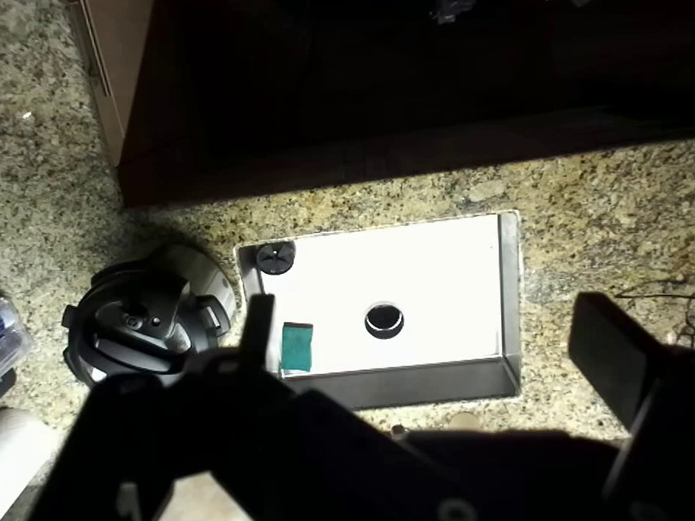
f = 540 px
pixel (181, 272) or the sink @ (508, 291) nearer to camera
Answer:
pixel (181, 272)
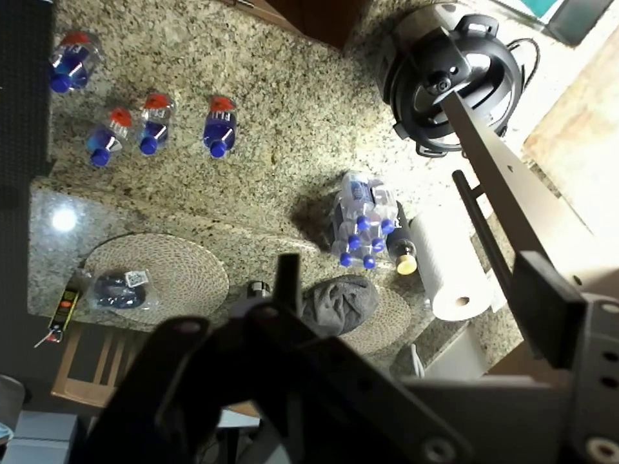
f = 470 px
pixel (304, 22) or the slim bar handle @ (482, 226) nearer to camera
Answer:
the slim bar handle @ (482, 226)
